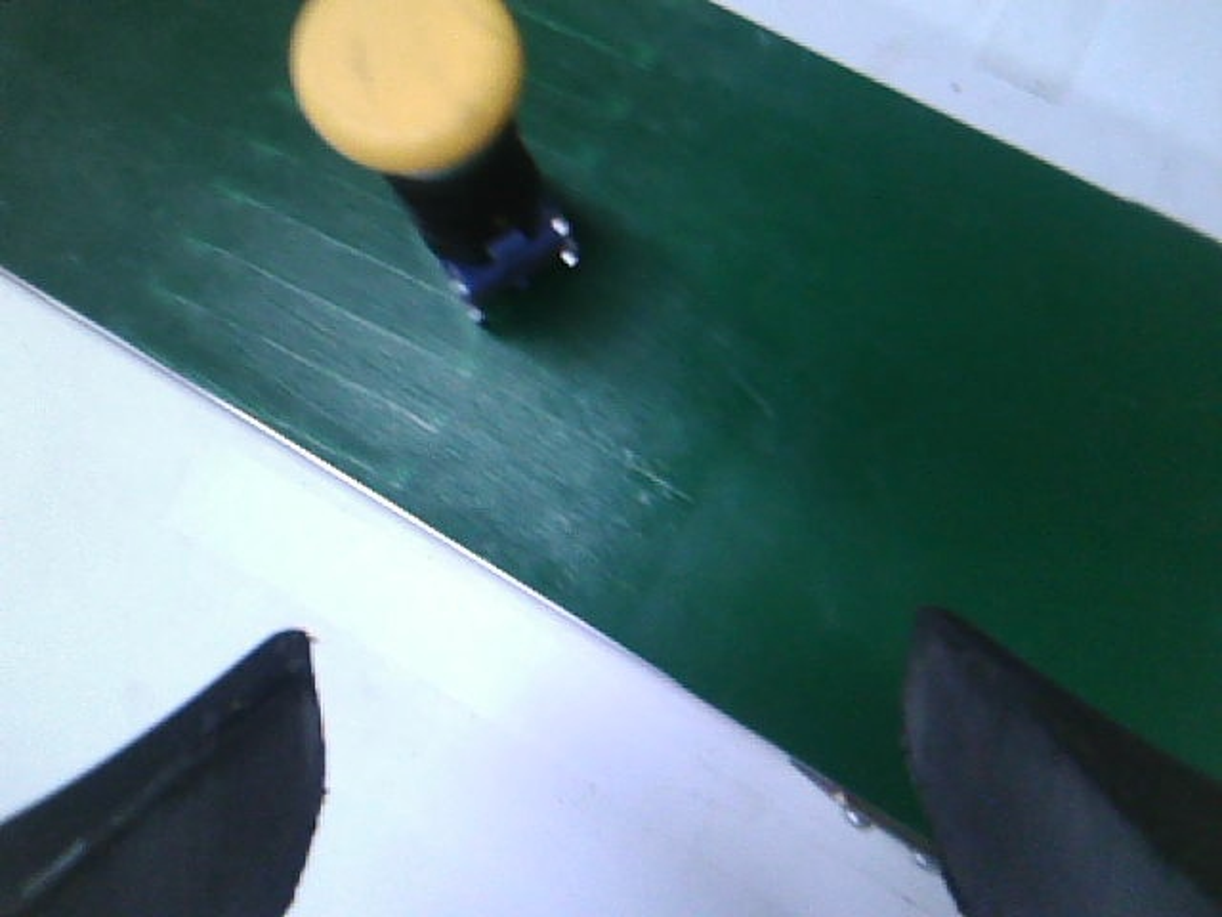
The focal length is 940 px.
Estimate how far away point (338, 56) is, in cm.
15.2
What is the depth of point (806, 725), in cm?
20.3
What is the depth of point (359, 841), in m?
0.269
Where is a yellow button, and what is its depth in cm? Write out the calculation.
Position in the image: (409, 85)
Endpoints: (294, 86), (520, 86)
Size in the image = 520 − 294 = 226 px
True size ≈ 3.6 cm
Depth = focal length × true size ÷ size in the image = 940 × 3.6 ÷ 226 = 15.0 cm
